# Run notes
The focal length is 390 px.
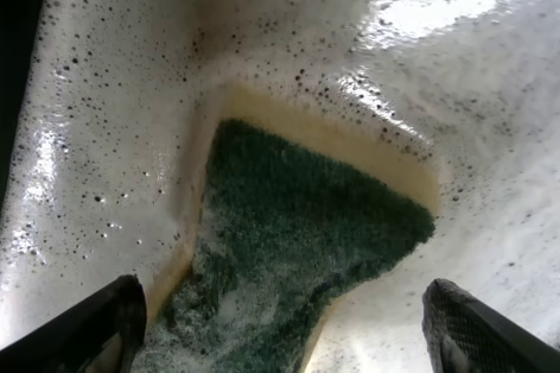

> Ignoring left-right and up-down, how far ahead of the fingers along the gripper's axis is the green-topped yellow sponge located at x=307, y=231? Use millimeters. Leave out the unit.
12
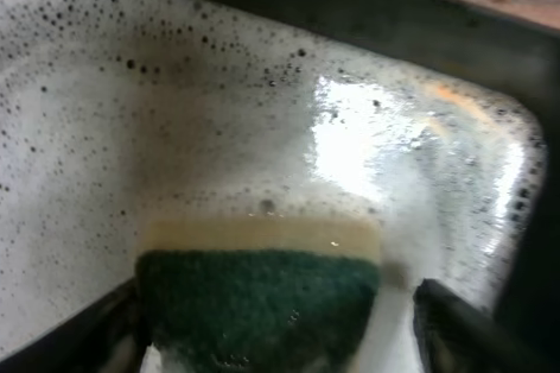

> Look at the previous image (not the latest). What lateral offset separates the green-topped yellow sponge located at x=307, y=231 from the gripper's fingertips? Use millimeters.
7 right
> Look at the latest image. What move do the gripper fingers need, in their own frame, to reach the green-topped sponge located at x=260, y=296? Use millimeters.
4 left, then 8 up, then 7 back
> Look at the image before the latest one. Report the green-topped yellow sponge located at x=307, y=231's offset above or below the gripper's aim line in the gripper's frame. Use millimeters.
11 up
